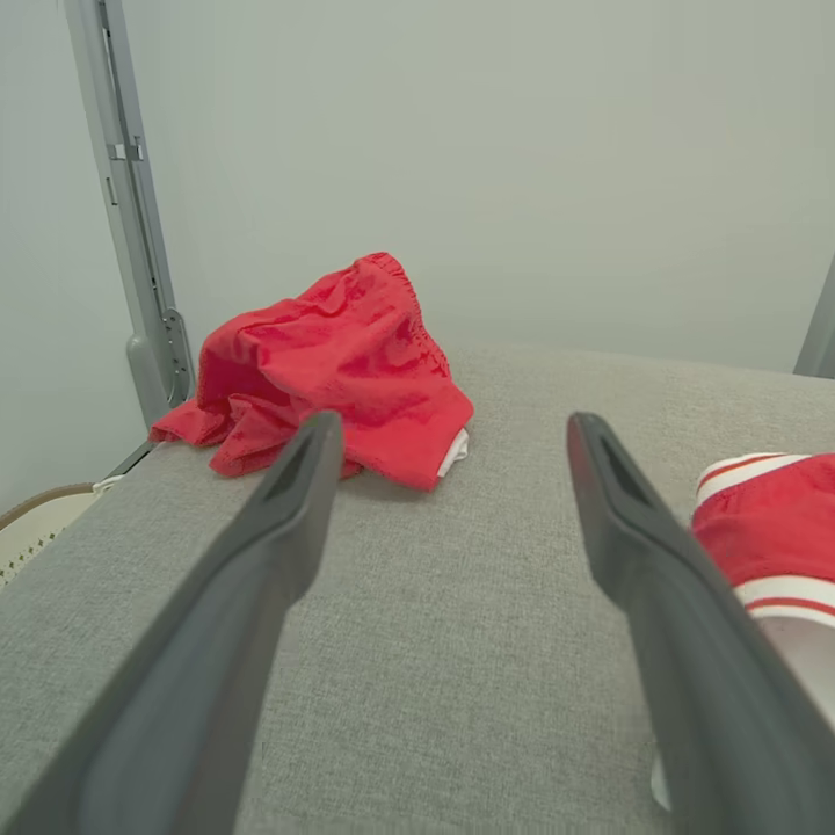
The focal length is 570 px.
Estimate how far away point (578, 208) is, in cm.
73.4
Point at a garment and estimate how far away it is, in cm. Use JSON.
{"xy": [339, 351], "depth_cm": 32.3}
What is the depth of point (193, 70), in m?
0.748
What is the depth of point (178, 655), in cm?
6.2
